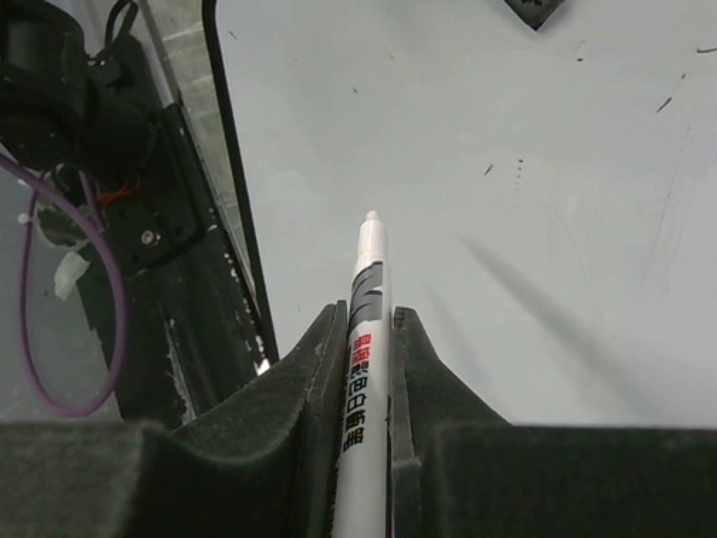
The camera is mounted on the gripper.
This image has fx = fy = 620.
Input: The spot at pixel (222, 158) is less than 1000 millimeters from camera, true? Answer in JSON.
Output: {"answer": true}
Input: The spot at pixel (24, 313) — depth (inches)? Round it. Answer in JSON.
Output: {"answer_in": 20}
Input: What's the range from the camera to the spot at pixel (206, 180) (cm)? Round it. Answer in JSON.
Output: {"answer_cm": 46}
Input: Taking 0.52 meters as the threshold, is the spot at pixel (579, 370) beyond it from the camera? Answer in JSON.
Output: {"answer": false}
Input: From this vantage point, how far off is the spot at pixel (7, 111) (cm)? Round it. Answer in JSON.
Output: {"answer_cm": 36}
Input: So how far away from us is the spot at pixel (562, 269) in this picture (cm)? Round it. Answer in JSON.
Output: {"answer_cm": 22}
